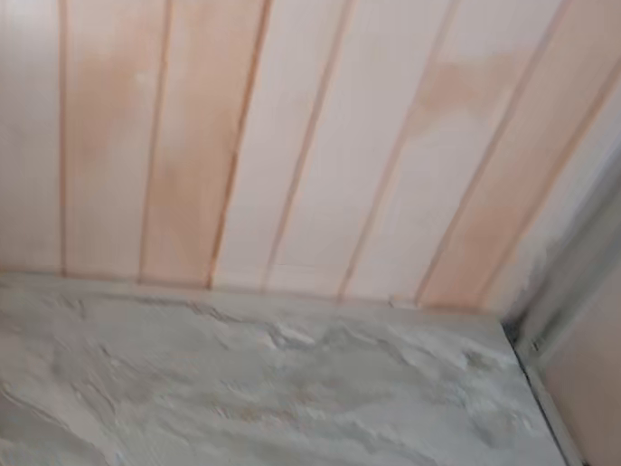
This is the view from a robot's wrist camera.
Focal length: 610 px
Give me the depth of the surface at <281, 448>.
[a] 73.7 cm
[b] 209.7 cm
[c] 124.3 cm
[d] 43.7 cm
[d] 43.7 cm
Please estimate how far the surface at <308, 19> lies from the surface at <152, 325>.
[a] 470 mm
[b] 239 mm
[b] 239 mm
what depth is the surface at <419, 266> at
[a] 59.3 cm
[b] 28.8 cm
[a] 59.3 cm
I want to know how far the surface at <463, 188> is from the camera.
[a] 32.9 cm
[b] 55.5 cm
[b] 55.5 cm
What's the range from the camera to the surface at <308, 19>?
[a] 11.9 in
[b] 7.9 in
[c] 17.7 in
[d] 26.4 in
[c] 17.7 in
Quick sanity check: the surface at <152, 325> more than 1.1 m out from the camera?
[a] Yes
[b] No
[b] No
